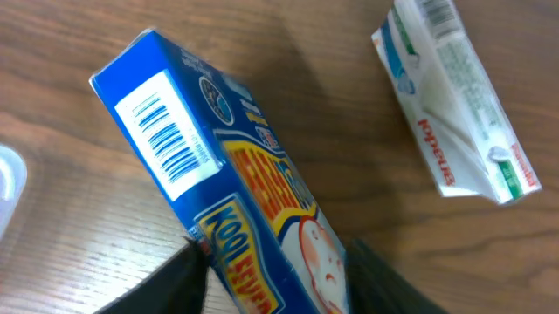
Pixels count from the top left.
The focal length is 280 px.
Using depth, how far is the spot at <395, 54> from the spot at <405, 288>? About 0.147 m.
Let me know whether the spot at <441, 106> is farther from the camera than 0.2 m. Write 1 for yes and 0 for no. 0
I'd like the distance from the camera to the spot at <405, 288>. 0.063 m.
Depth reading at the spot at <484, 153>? 0.139 m or so.
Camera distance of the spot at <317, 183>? 0.184 m.
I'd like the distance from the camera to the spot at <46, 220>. Approximately 0.174 m.
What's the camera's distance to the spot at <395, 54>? That's 0.170 m.
